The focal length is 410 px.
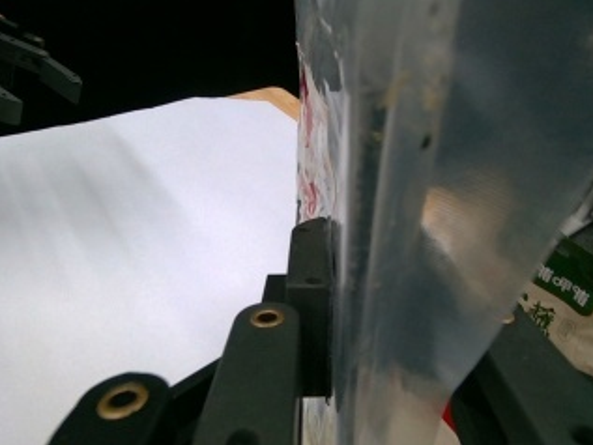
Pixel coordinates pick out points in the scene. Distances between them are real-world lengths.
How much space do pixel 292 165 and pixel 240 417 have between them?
21.08 inches

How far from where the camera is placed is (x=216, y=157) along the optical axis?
1.910 feet

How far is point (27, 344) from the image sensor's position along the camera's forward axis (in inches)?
14.06

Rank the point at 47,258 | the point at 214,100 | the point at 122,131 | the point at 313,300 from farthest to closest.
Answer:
the point at 214,100 → the point at 122,131 → the point at 47,258 → the point at 313,300

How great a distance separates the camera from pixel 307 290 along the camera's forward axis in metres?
0.08

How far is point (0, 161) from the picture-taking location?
1.777 feet

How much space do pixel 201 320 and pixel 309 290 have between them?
0.33 m

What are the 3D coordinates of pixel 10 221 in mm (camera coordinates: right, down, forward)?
(-314, -1, 463)

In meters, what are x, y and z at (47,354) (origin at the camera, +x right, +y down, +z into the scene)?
(-0.208, 0.111, 0.351)

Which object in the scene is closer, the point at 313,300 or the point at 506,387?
the point at 506,387

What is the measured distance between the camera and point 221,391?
0.06 m

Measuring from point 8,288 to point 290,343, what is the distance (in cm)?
43.1

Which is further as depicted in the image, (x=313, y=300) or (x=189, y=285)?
(x=189, y=285)

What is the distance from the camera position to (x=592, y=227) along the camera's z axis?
157.6 centimetres

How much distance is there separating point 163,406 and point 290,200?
0.47 metres

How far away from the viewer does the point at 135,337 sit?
0.37 meters

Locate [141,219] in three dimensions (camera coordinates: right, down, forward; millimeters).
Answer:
(-178, -3, 479)

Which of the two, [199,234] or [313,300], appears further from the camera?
[199,234]

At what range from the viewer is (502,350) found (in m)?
0.06

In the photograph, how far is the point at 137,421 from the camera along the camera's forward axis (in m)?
0.06

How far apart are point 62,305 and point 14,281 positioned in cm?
6.1

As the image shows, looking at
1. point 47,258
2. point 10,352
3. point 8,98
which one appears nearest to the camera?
point 8,98

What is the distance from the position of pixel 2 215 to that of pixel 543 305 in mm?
539
